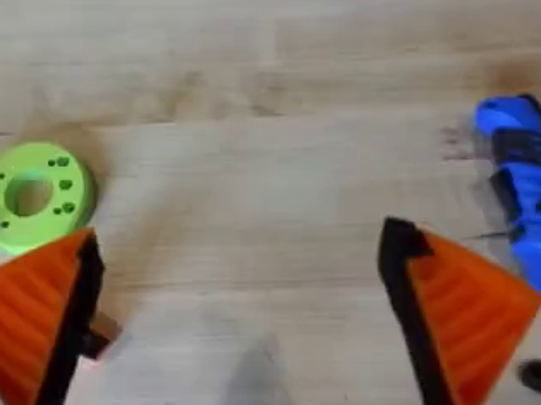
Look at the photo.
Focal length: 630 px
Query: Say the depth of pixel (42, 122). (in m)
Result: approx. 0.512 metres
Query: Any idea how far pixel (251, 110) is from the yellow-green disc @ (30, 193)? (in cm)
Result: approx. 18.7 centimetres
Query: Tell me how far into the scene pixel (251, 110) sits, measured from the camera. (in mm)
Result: approx. 506 millimetres
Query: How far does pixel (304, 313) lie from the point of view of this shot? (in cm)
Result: approx. 44.5 centimetres
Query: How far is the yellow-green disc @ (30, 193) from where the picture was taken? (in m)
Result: approx. 0.480 metres
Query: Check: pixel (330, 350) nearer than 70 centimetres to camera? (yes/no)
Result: yes
